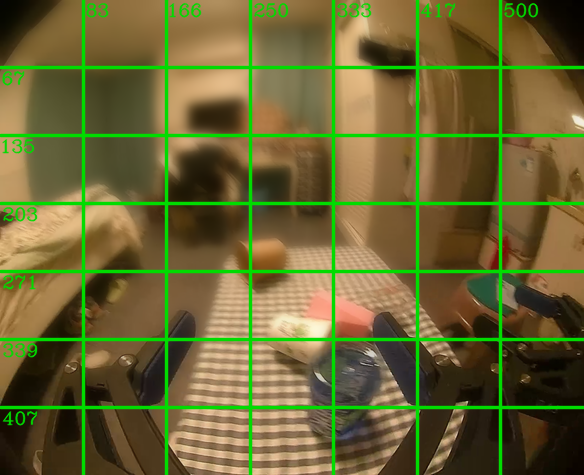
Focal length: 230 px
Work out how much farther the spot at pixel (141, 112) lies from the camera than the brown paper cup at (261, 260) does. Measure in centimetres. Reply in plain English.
183 centimeters behind.
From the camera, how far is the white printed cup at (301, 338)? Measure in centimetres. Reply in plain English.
Its depth is about 26 centimeters.
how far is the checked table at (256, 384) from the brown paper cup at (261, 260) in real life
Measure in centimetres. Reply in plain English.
Approximately 24 centimeters.
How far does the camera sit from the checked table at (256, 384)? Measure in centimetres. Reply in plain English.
I'd say 25 centimeters.
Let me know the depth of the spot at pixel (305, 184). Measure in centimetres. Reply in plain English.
Around 231 centimeters.
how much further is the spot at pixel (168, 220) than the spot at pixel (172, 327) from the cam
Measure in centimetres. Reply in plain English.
Looks like 241 centimeters.
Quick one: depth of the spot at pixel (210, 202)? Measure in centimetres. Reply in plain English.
The camera is 233 centimeters from the spot at pixel (210, 202).
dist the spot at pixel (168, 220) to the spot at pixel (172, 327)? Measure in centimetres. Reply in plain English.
280 centimeters or so.
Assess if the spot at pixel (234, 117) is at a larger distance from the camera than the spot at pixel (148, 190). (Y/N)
N
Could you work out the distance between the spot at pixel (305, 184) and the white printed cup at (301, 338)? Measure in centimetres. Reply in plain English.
roughly 221 centimeters
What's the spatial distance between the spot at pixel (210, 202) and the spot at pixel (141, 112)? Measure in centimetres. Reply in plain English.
Looks like 187 centimeters.
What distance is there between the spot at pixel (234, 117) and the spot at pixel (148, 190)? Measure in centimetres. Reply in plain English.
About 161 centimeters apart.
